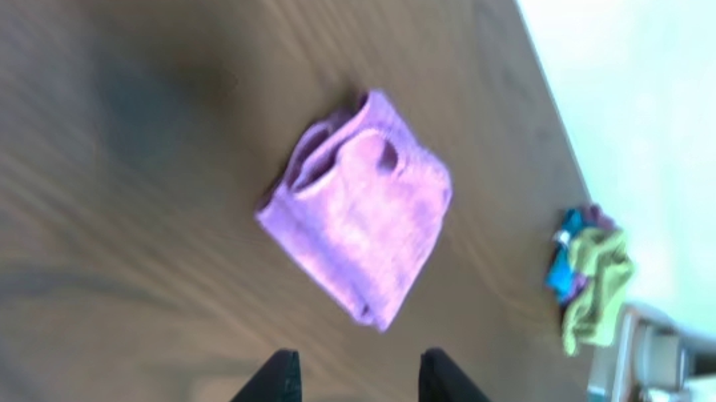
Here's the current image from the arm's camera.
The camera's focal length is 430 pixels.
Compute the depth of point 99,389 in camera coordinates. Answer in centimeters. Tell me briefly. The z-distance from the camera to point 99,389 is 20.8 cm.
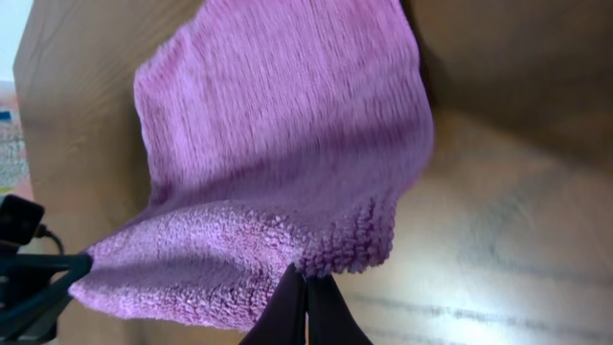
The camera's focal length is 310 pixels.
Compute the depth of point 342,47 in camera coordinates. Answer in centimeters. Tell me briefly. The z-distance from the camera to point 342,47 is 17.9 cm.
